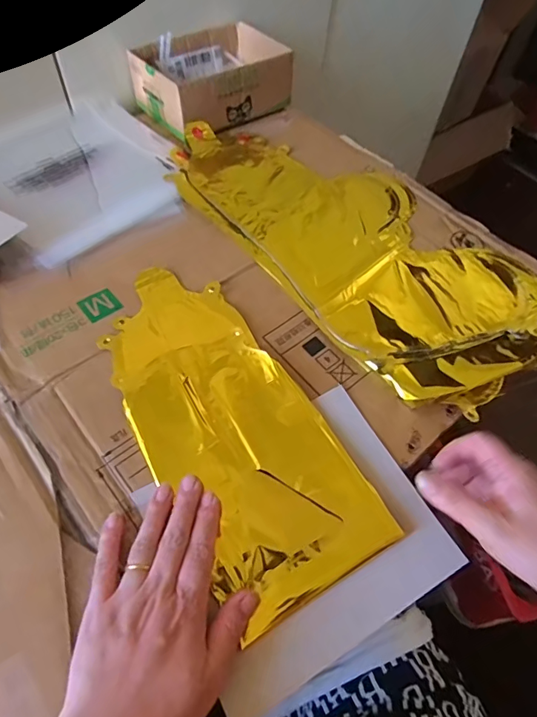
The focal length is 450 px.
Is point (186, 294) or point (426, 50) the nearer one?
point (186, 294)

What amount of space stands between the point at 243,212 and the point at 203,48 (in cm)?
32.6

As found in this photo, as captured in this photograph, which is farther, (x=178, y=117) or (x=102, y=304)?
(x=178, y=117)

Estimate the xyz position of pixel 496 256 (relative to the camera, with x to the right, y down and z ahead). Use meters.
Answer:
(0.254, -0.113, 0.500)

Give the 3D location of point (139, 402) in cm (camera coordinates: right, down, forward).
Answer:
(-10.6, 3.6, 36.9)

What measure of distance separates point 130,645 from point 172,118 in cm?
57.7

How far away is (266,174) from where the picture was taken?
560 millimetres

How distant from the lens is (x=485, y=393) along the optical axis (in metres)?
0.408

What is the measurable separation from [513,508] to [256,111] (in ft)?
1.910

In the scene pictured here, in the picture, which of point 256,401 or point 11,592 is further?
point 256,401

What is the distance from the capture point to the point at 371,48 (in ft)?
4.418

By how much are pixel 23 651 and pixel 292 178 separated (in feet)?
1.727

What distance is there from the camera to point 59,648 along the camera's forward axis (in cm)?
28.4

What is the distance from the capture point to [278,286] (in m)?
0.453

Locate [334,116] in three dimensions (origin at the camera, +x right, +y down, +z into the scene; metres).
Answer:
(0.226, -0.825, 1.528)

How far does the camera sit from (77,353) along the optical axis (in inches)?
15.80

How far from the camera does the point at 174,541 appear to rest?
0.306 meters

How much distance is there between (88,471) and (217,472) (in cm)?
9.9

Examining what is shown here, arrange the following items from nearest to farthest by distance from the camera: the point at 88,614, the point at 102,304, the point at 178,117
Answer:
the point at 88,614 → the point at 102,304 → the point at 178,117

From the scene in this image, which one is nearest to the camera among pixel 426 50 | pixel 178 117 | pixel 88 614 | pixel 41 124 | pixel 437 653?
pixel 88 614

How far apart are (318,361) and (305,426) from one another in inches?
2.75

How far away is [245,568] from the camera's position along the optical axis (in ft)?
1.054

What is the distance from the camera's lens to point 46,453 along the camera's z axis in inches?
13.93
